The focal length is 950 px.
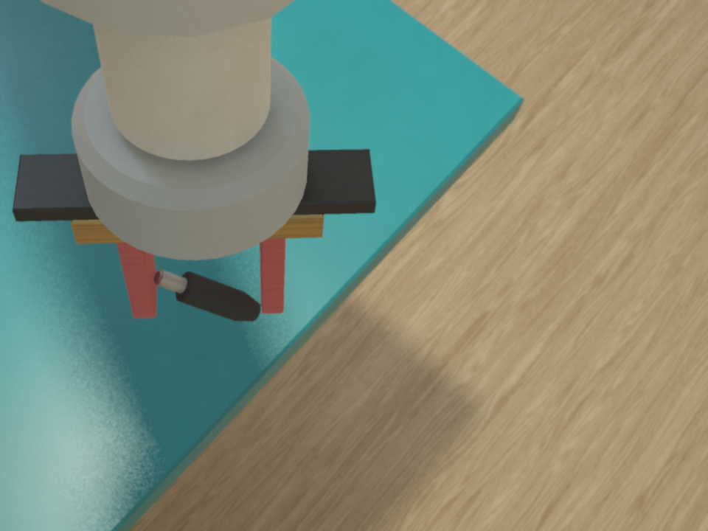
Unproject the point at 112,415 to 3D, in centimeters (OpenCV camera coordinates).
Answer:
(-12.7, 7.9, 50.1)

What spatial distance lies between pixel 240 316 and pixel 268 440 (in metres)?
0.853

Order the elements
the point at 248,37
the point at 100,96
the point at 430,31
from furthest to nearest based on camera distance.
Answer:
the point at 430,31 → the point at 100,96 → the point at 248,37

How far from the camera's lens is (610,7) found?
5.006 feet

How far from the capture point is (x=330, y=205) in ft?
0.914

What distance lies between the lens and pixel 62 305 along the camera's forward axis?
52.2cm

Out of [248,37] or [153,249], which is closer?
[248,37]

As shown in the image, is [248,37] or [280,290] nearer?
[248,37]

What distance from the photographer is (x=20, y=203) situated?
26.9cm

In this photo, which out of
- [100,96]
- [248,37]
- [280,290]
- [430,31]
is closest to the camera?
[248,37]

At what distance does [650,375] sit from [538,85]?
0.470m

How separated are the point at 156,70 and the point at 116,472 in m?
0.322

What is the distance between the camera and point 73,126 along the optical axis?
25.2 centimetres

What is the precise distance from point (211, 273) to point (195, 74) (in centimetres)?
33.2

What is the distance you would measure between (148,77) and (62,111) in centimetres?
38.2

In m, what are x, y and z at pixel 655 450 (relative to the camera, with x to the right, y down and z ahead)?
(0.387, 0.238, 1.221)

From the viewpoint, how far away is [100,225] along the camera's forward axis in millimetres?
277

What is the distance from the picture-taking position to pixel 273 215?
258 mm

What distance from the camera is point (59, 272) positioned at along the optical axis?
530mm

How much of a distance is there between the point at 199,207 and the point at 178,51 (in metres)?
0.045

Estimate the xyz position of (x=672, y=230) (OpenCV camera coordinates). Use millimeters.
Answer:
(456, -50, 1364)

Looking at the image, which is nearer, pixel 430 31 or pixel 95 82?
pixel 95 82

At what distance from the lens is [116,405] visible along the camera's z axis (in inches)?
19.80
